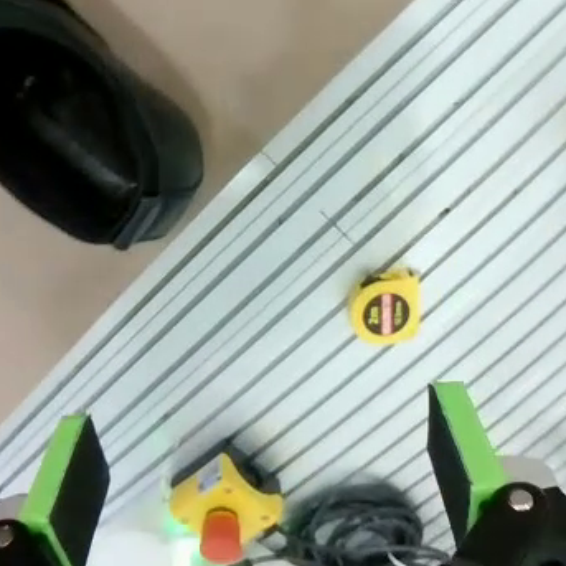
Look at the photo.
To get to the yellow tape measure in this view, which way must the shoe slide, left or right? right
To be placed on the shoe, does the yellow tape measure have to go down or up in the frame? up
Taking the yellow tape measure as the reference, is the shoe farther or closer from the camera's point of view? closer
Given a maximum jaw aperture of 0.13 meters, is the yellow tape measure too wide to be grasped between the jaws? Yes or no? No
